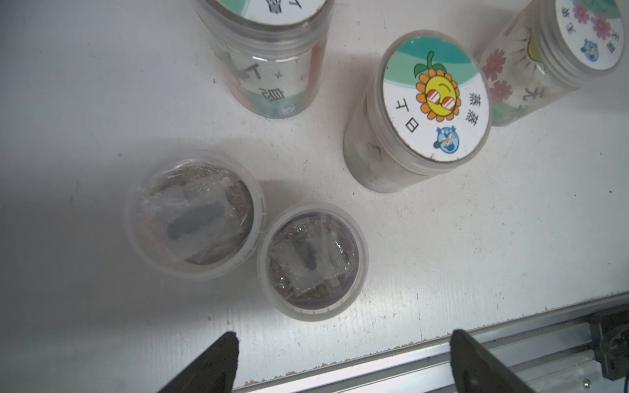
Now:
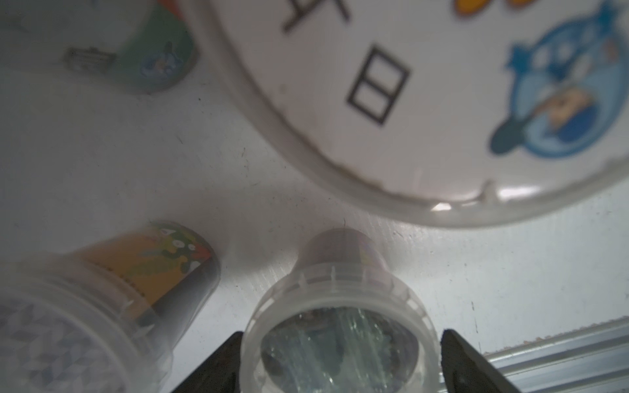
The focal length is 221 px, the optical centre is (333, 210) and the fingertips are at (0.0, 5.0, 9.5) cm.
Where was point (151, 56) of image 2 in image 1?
[290, 103]
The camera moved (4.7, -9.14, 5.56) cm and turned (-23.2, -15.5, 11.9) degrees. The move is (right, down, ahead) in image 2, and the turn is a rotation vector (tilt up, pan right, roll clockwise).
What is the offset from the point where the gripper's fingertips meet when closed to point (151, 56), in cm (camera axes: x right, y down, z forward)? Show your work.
In image 1: (290, 103)
Lens distortion: small
Corrected for the turn = (290, 103) rotated by (23.2, 15.5, -11.9) degrees = (308, -26)
Parallax in x = 308 − 151 = 157 px
Pixels from centre = 308 − 333 = -25 px
Depth = (focal length × move right − pixels from centre × move ahead) ÷ parallax = (221 × 4.7 − (-25) × 5.56) ÷ 157 = (1038.7 − (-139)) ÷ 157 = 1177.7 ÷ 157 = 7.5 cm
Right of the camera ≈ -6.3 cm
Down from the camera ≈ -4.9 cm
From the fingertips = (right, down, depth) − fingertips = (-6.3, -4.9, 7.5) − (0.0, 5.0, 9.5) = (-6.3, -9.9, -2.0) cm
Between the fingers? no
